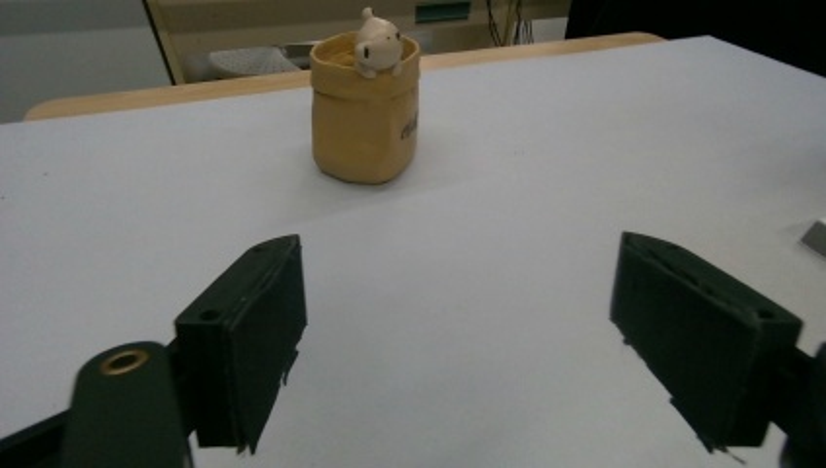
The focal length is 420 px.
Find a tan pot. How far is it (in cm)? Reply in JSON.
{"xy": [365, 108], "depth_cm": 25.5}
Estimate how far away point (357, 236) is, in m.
0.254
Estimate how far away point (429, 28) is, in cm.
149.7
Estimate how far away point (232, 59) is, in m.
1.746
